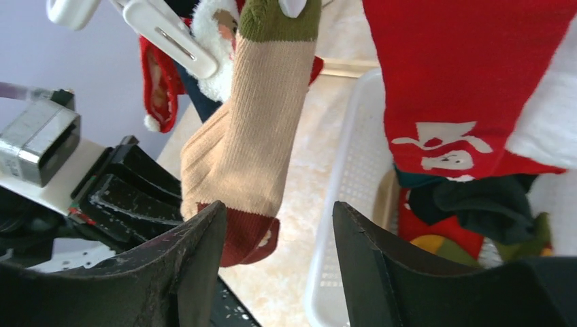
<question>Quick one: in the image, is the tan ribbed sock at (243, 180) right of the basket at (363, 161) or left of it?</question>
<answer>left</answer>
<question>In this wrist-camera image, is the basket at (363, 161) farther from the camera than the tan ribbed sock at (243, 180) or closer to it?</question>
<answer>farther</answer>
